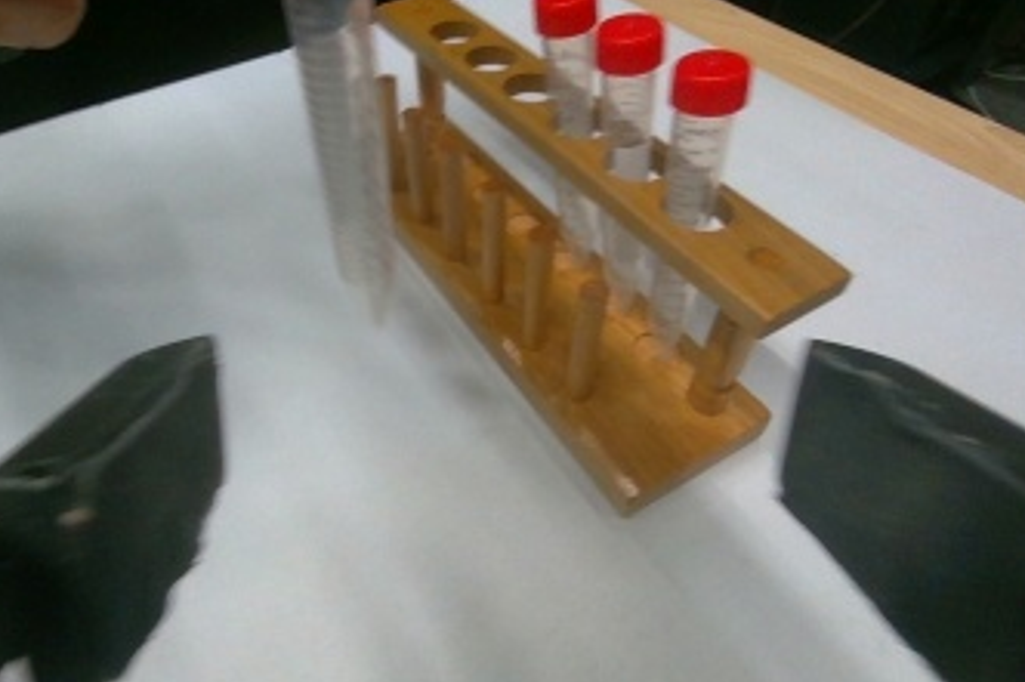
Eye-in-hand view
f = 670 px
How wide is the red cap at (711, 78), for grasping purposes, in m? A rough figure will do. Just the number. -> 0.02
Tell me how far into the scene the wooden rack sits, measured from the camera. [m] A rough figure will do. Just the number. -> 0.25
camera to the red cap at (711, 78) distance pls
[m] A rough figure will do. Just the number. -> 0.18
